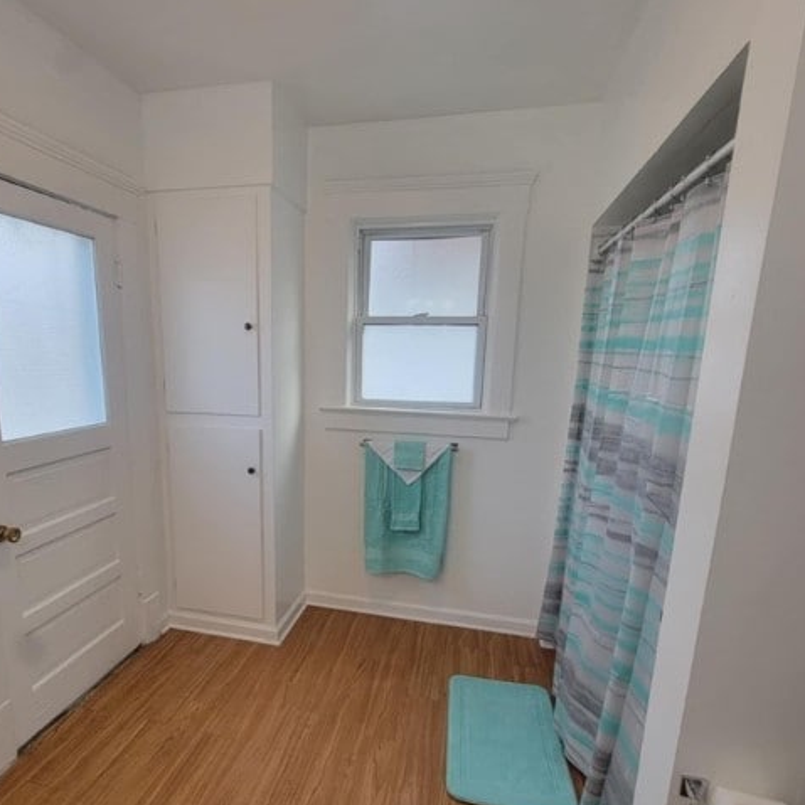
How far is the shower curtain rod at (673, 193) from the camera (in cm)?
126.5
